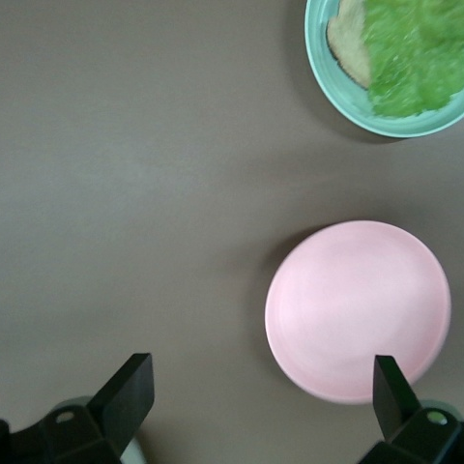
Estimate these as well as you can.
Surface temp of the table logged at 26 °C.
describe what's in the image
An empty pink plate and a teal plate holding a green leafy item and a tan piece sit on a grey surface, with two black gripper fingers at the bottom.
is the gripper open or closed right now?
It's open, with the fingers wide apart.
How far in front of the end effector tip, along its axis, is the pink plate at pixel column 359, row 309? No need to be exact.
About 254 millimetres along the axis.
Can you see if the pink plate at pixel column 359, row 309 is left of the fingertips? Answer yes or no.
no
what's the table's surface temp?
26 °C
